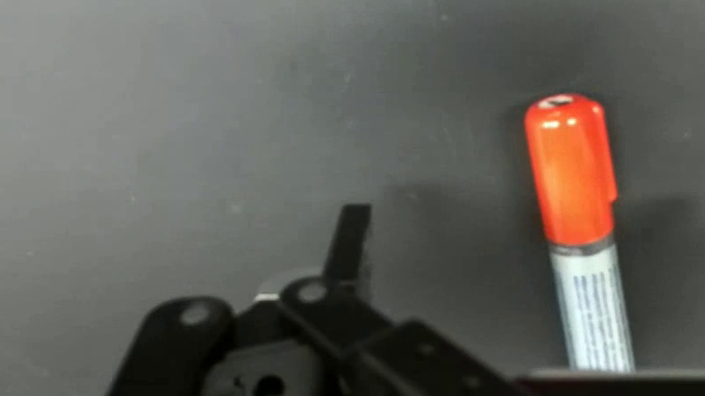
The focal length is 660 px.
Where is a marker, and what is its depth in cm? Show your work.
Position in the image: (567, 139)
Edge pixels: (547, 240), (614, 229)
Span in the image = sqrt((614 - 547)**2 + (240 - 229)**2) = 68 px
Physical span ~ 1.7 cm
Distance = focal length * physical span / span in the image = 660 * 1.7 / 68 = 16.5 cm
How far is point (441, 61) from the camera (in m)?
0.173
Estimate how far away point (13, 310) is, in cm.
20.7
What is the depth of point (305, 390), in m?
0.116
